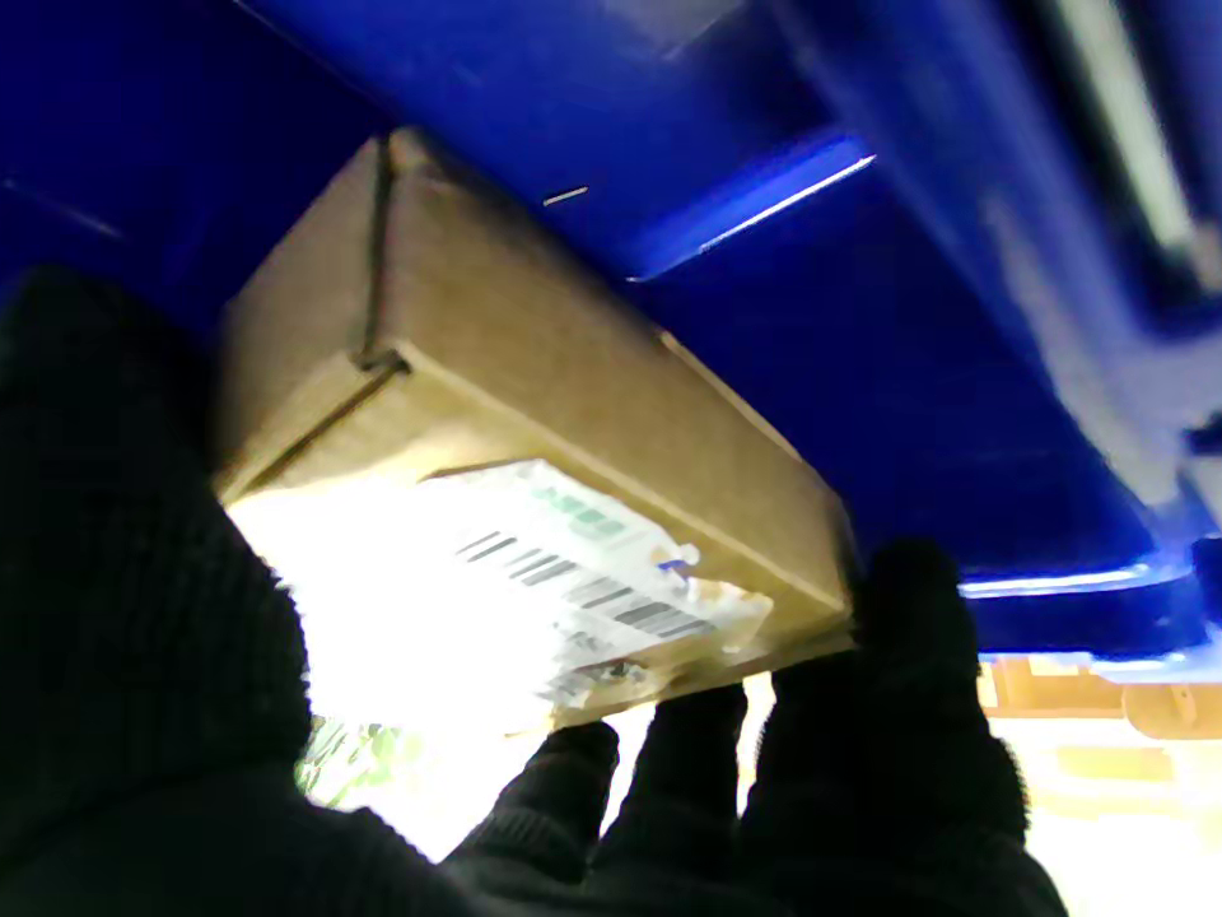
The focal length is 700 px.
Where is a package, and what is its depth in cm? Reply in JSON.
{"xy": [545, 530], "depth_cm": 8.8}
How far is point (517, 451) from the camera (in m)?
0.076
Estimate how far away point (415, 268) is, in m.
0.069
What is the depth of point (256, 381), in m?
0.076
